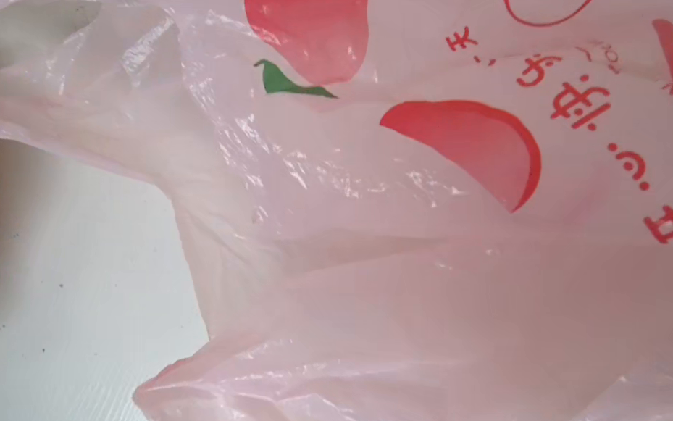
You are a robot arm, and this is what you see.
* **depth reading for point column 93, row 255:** 33.6 cm.
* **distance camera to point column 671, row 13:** 30.3 cm.
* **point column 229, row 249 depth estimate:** 31.7 cm.
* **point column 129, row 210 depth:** 33.8 cm.
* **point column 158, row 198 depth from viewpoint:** 33.6 cm.
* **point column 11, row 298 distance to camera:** 33.9 cm.
